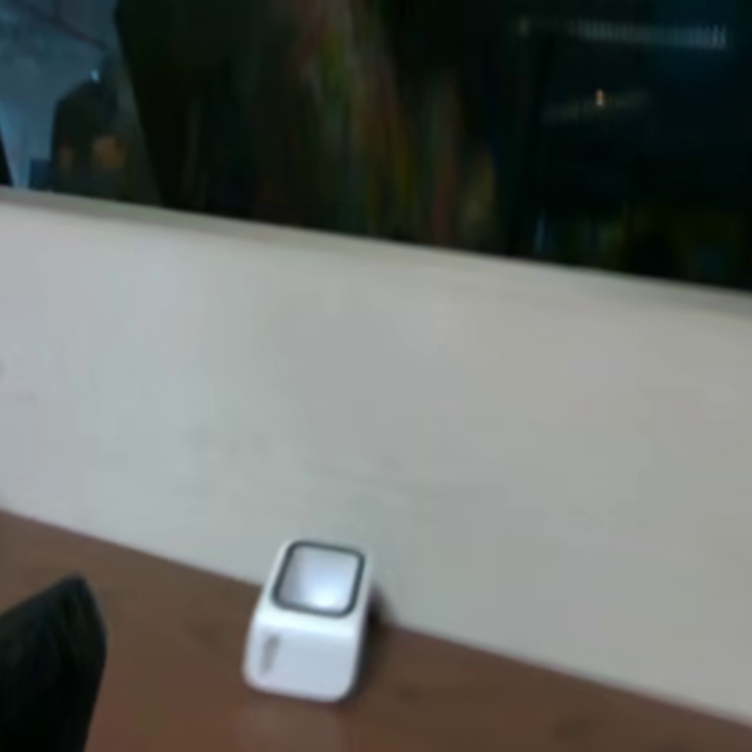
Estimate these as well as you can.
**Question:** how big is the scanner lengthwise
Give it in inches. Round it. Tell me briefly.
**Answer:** The longest visible dimension of the scanner is 5 in.

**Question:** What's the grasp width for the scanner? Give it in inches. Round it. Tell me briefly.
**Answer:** In reality, the scanner is 4 in wide.

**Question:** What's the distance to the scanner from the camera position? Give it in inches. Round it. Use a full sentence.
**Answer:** The picture puts the scanner at a depth of 21 in.

